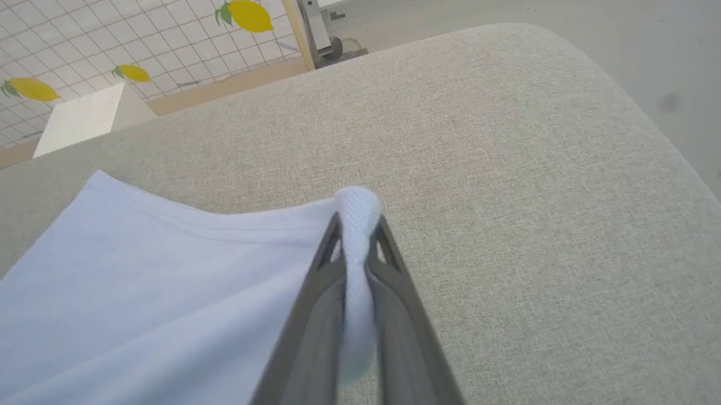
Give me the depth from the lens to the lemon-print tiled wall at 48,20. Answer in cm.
64.1

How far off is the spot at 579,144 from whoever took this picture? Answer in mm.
273

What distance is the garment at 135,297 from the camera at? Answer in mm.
248

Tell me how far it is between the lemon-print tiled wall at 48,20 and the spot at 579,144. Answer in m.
0.984

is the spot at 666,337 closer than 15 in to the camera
yes

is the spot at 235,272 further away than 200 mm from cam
yes

